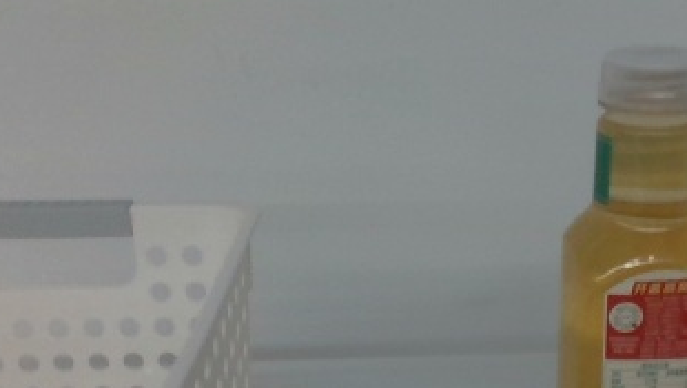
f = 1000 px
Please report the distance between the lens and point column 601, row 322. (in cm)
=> 38
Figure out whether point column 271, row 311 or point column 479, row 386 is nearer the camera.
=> point column 479, row 386
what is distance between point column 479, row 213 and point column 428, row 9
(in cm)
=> 13
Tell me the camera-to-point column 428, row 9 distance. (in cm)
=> 57
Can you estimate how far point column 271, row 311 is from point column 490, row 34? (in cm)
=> 22
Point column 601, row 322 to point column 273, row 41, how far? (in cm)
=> 28
